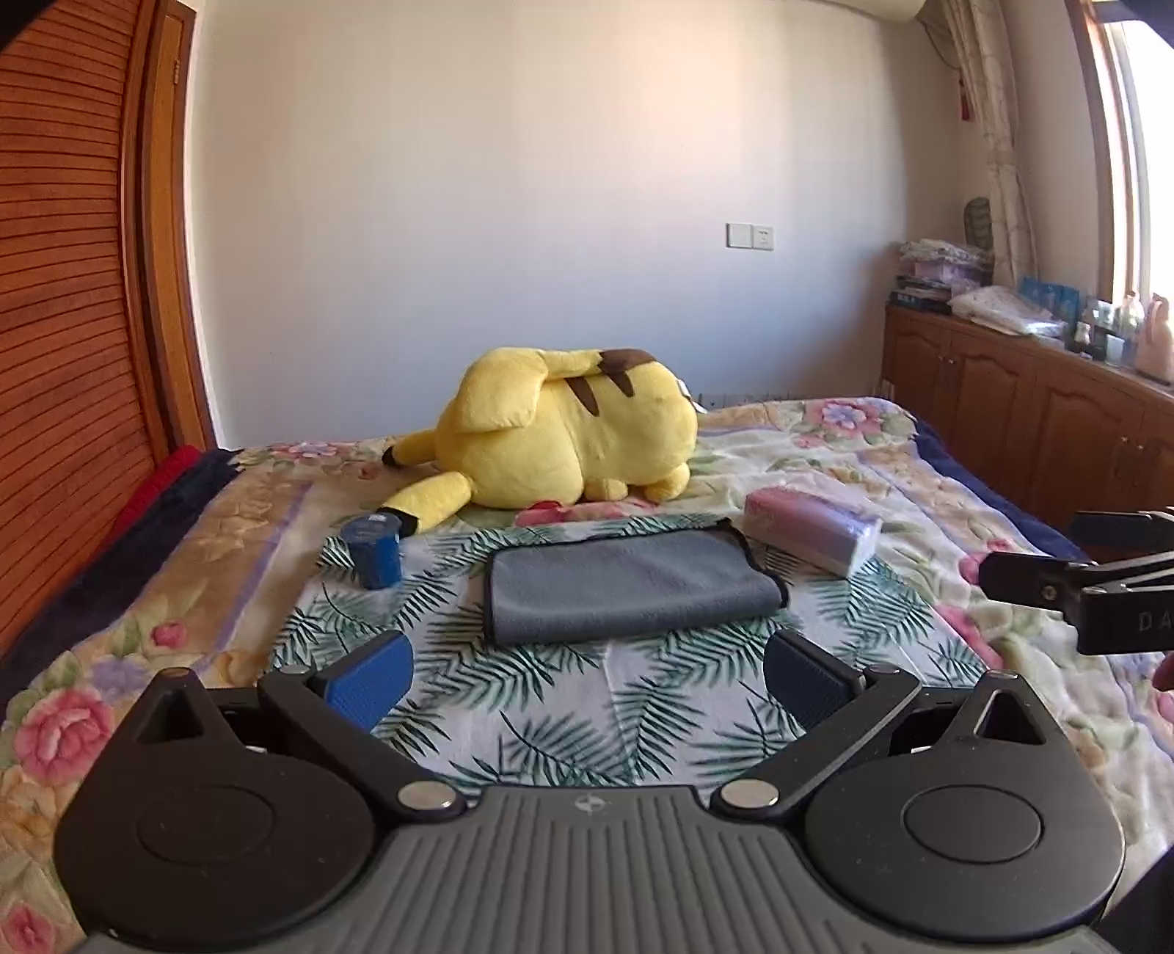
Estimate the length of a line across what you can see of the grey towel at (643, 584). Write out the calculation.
Physical size ≈ 27.7 cm
Edge pixels: (487, 600), (763, 572)
Size in the image = √((763 - 487)² + (600 - 572)²) = 277 px
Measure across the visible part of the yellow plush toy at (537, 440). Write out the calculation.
Physical size ≈ 21.2 cm
Edge pixels: (525, 348), (545, 500)
Size in the image = √((545 - 525)² + (500 - 348)²) = 153 px
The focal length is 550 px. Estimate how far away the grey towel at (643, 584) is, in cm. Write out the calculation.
Depth = focal length × physical size / size in the image = 550 × 27.7 / 277 = 55.0 cm
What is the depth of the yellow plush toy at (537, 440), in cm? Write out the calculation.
Depth = focal length × physical size / size in the image = 550 × 21.2 / 153 = 76.2 cm
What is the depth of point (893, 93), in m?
1.343
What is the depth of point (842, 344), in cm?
176.5
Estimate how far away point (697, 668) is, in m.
0.442
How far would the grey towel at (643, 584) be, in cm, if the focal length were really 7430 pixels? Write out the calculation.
Depth = focal length × physical size / size in the image = 7430 × 27.7 / 277 = 743.0 cm
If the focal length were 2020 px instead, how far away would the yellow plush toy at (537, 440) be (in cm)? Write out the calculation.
Depth = focal length × physical size / size in the image = 2020 × 21.2 / 153 = 279.9 cm
